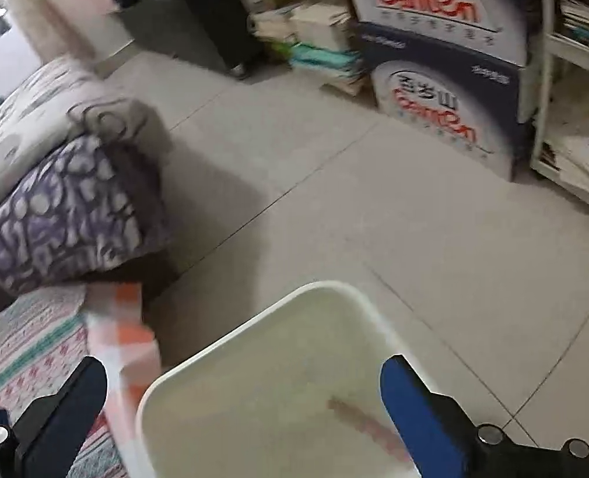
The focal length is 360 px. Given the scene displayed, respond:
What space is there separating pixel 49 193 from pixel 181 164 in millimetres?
540

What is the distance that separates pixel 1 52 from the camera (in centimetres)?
159.1

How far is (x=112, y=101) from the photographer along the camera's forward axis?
0.56 m

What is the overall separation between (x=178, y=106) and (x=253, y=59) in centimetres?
32.9

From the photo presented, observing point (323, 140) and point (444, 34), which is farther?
point (323, 140)

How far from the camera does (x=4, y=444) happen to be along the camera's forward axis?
0.05m

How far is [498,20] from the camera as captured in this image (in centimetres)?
38.8

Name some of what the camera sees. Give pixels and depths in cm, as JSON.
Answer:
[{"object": "blurred pink strip", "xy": [363, 423], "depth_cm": 39.6}, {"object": "white bin", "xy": [188, 391], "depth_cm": 29.0}]

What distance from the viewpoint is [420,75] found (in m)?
0.61

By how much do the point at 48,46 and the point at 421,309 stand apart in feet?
7.87

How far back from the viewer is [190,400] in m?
0.29

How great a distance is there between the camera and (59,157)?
47.0cm

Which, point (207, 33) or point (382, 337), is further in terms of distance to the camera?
point (207, 33)

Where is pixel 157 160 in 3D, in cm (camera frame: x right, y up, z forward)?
(-23.8, 14.3, 59.1)

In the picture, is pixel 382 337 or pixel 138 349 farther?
pixel 138 349

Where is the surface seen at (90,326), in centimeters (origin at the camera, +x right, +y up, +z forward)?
(-23.8, -10.2, 36.6)

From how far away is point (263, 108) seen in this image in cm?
99.9

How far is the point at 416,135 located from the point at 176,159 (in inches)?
25.98
